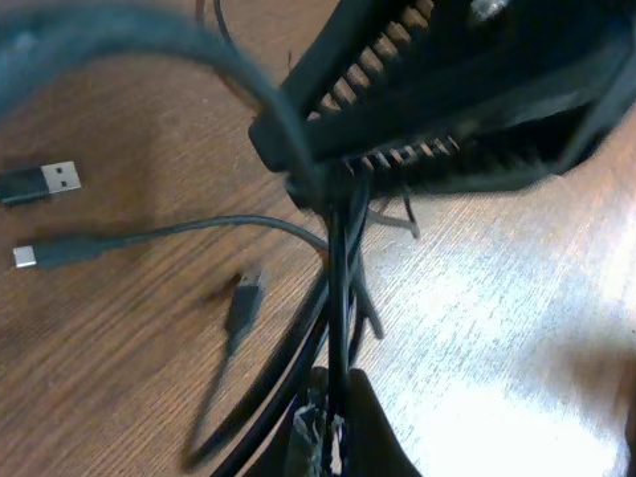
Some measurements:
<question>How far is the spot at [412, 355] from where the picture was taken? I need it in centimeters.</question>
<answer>25.9 cm.</answer>
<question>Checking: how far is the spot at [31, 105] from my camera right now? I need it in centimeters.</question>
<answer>20.7 cm.</answer>
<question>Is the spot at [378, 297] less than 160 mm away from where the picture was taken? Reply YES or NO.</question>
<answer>NO.</answer>
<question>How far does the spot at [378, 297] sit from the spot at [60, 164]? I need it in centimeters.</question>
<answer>17.9 cm.</answer>
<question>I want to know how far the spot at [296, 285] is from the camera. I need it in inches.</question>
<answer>9.4 in.</answer>
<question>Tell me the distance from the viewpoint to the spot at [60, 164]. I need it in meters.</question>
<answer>0.204 m.</answer>
